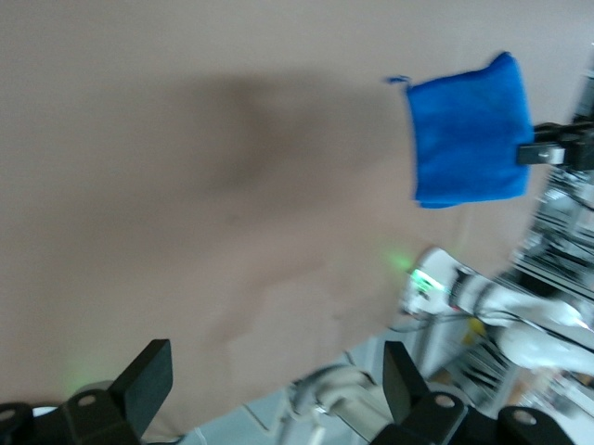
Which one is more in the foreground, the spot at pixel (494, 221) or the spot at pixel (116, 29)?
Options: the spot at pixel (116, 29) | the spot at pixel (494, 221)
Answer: the spot at pixel (116, 29)
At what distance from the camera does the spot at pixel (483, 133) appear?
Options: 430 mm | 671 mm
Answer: 430 mm
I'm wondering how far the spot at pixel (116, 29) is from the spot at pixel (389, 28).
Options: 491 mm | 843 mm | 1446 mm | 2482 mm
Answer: 491 mm
